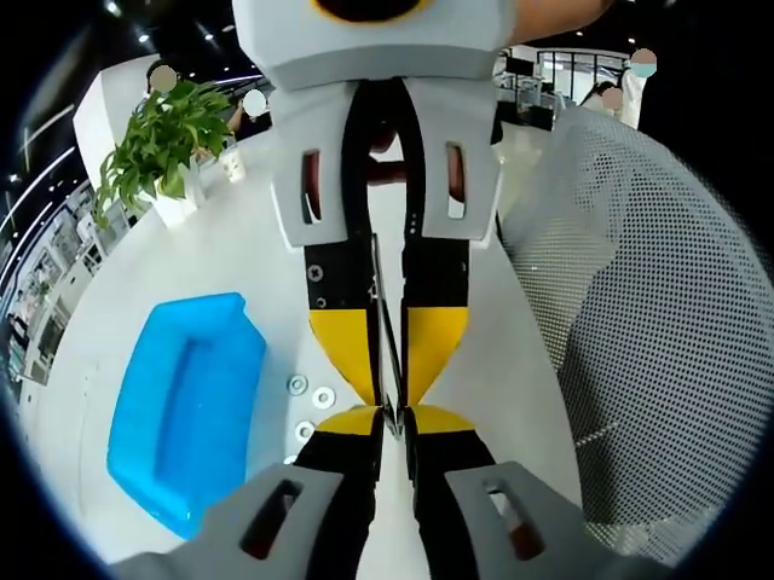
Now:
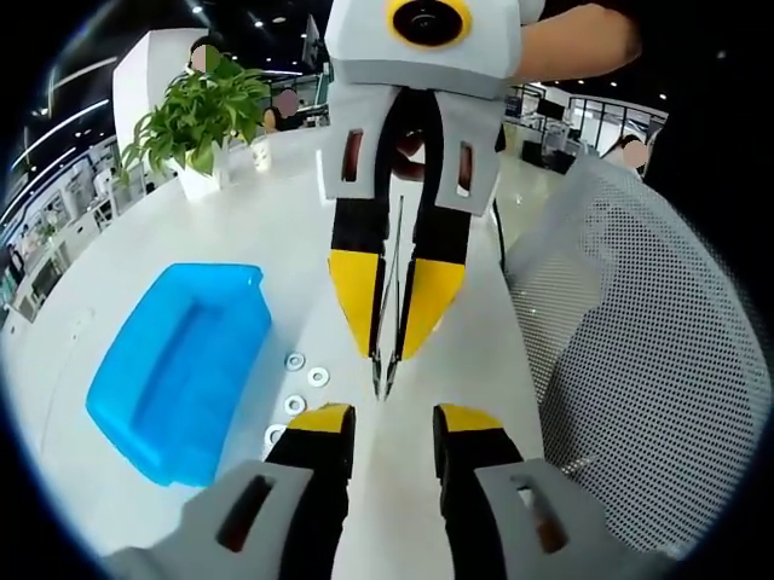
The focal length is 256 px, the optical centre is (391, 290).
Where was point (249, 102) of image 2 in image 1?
[208, 116]
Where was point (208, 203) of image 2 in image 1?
[189, 225]
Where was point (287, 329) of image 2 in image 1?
[283, 351]
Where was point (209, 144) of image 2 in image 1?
[176, 168]
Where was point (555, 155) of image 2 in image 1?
[532, 110]
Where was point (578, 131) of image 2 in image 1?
[551, 84]
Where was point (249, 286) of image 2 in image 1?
[236, 314]
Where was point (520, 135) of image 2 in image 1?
[493, 97]
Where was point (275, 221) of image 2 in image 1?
[254, 232]
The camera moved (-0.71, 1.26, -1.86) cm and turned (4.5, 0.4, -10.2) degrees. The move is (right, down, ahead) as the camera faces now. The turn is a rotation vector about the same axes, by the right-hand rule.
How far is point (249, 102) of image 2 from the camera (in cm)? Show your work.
Match in image 1: (208, 116)
Lens distortion: too large to triangulate
Depth ≈ 35.8 cm
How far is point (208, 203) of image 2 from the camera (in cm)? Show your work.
Match in image 1: (189, 225)
Lens distortion: too large to triangulate
Depth ≈ 42.5 cm
